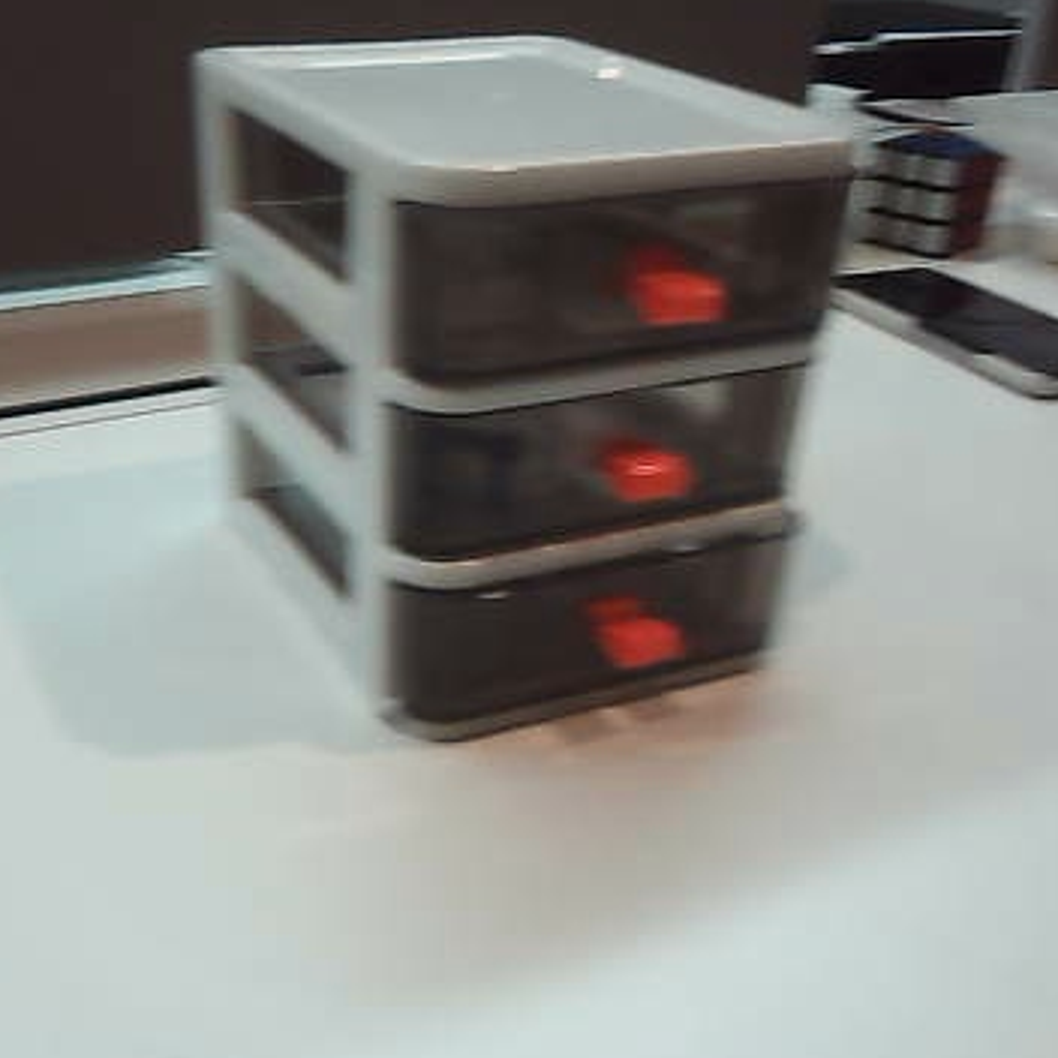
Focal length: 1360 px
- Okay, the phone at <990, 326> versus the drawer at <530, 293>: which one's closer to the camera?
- The drawer
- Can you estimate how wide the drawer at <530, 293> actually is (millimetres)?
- 38 millimetres
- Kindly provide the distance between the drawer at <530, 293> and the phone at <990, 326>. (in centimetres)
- 46.4 centimetres
